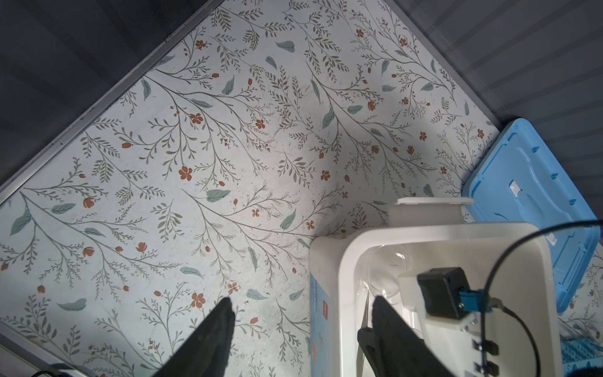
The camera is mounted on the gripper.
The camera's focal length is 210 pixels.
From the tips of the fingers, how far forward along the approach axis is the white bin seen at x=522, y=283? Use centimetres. 10.1
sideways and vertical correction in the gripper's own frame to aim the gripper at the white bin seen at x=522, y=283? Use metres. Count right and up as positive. 0.248, -0.106
